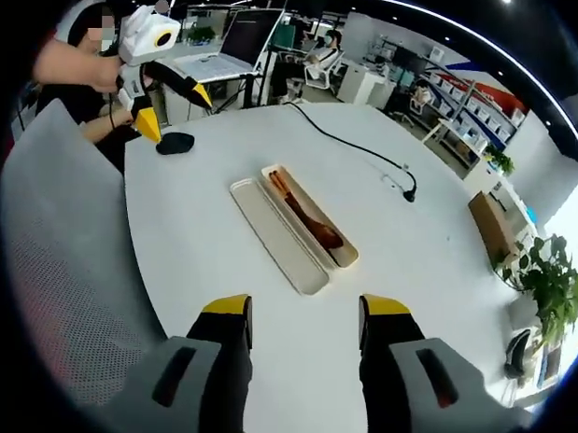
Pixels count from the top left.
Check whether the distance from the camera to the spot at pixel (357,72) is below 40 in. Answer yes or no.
No.
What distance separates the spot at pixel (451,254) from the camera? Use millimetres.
Approx. 379 mm.
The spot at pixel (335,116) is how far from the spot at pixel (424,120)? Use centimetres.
Approx. 473.2 cm.
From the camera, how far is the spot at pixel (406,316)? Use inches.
Approx. 2.8 in.
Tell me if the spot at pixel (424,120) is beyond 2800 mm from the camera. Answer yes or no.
Yes.
